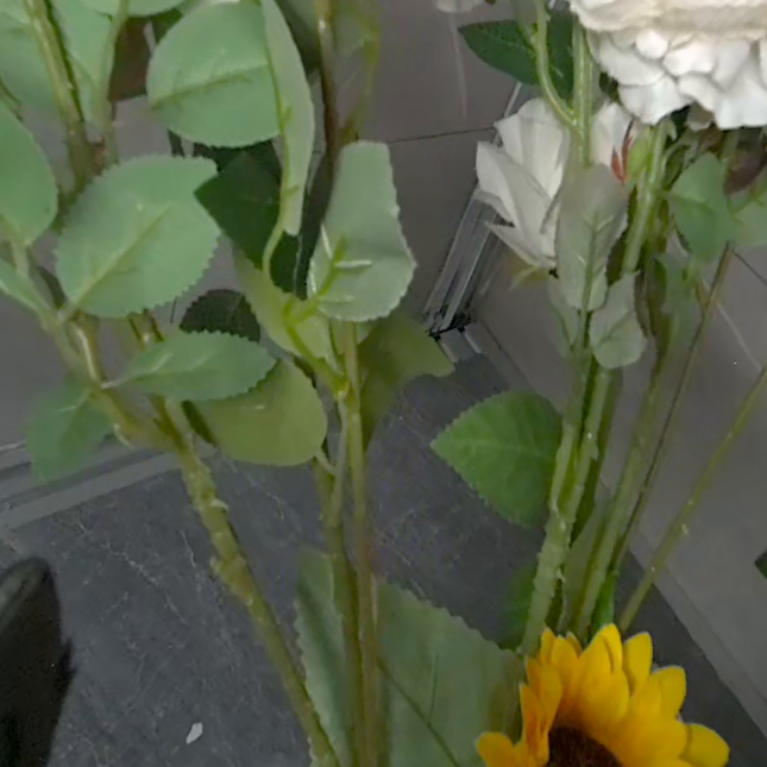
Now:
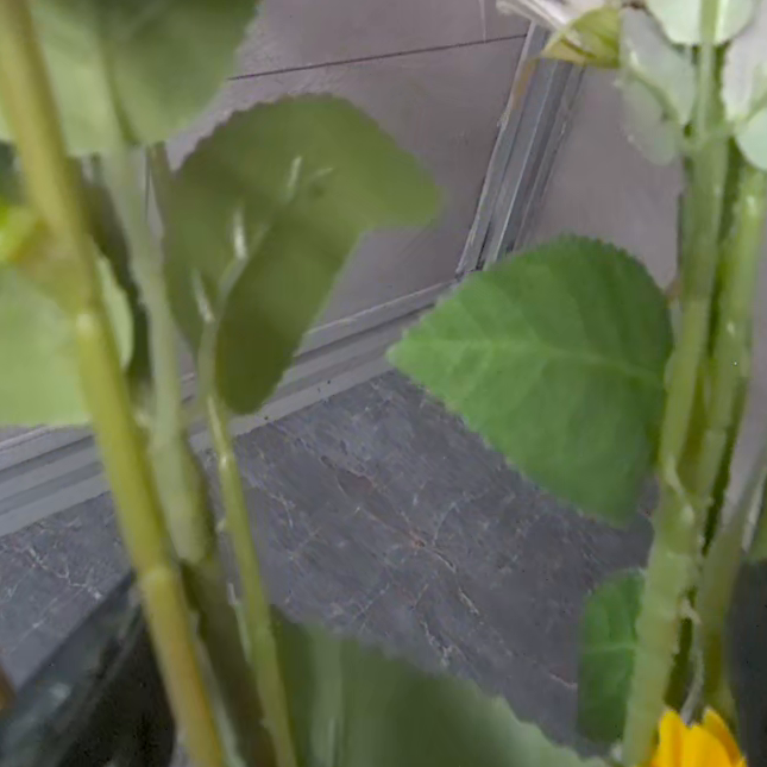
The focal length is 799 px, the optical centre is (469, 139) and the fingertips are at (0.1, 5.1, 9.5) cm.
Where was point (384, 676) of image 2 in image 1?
[398, 601]
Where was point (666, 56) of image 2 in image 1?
[566, 305]
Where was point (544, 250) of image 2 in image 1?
[504, 399]
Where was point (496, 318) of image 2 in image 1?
[478, 430]
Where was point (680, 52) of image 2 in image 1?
[572, 309]
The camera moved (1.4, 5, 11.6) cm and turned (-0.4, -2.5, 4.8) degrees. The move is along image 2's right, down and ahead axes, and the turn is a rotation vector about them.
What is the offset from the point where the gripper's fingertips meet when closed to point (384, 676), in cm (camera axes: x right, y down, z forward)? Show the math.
Same point in image 1: (398, 601)
Lens distortion: small
Without the rotation = (398, 601) rotated by (0.4, 2.5, -4.8) degrees = (472, 596)
Parallax in x = 472 - 384 = 88 px
Pixels from centre = 472 - 469 = 3 px
Depth = (focal length × move right - pixels from centre × move ahead) / parallax = (799 × 1.4 - 3 × 11.6) / 88 = (1118.6 - 34.8) / 88 = 1083.8 / 88 = 12.3 cm
Right of the camera ≈ -1.3 cm
Down from the camera ≈ 7.7 cm
Offset = (right, down, depth) - fingertips = (-1.3, 7.7, 12.3) - (0.1, 5.1, 9.5) = (-1.4, 2.6, 2.8) cm
Between the fingers? no
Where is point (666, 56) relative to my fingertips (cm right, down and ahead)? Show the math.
Same point in image 1: (566, 305)
Lens distortion: small, but non-square pixels can throw off triangulation
Depth ≈ 10.7 cm
Right of the camera = (x - centre x) × depth / focal length = (666 - 469) × 10.7 / 799 = 2.6 cm
Down from the camera = (y - centre y) × depth / focal length = (56 - 139) × 10.7 / 799 = -1.1 cm
Offset = (right, down, depth) - fingertips = (2.6, -1.1, 10.7) - (0.1, 5.1, 9.5) = (2.5, -6.2, 1.2) cm
Between the fingers? no
